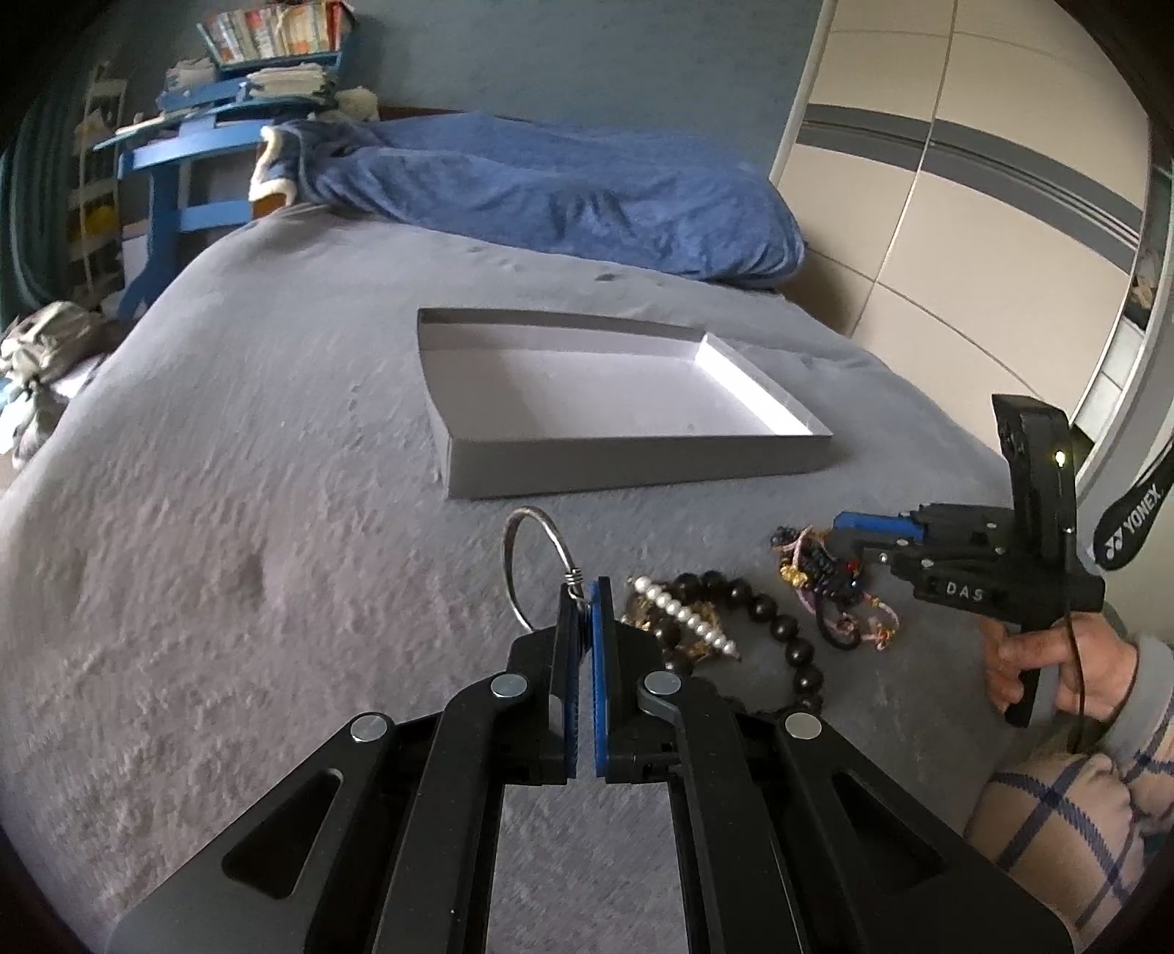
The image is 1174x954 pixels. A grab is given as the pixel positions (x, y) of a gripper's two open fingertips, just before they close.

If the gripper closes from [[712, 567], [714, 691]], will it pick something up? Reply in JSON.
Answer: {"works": true}

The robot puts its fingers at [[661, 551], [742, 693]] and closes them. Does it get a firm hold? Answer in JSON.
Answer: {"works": true}

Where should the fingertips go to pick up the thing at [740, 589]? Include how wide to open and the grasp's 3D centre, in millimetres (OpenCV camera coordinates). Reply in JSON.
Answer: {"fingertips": [[712, 699], [719, 564]], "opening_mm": 79, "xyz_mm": [59, 62, 190]}

